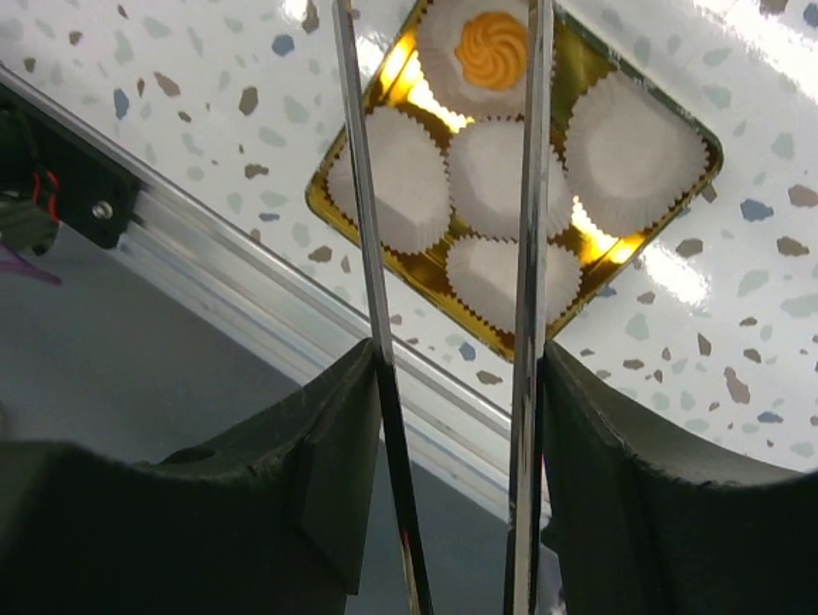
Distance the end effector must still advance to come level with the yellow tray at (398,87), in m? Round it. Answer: about 0.21 m
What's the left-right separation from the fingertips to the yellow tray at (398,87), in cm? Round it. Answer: 4 cm left
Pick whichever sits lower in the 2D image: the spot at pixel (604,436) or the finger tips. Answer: the spot at pixel (604,436)
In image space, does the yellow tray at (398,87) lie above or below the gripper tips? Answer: above
